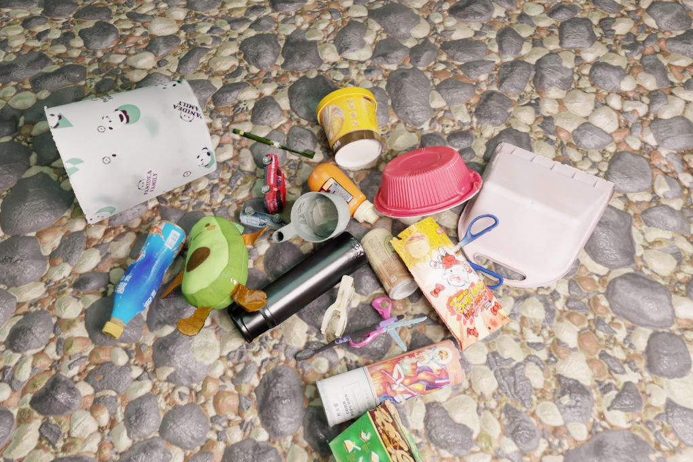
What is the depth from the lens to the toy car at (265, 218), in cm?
114.0
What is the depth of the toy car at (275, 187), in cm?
118.0
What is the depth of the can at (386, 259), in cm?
105.8
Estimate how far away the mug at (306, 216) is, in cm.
108.0
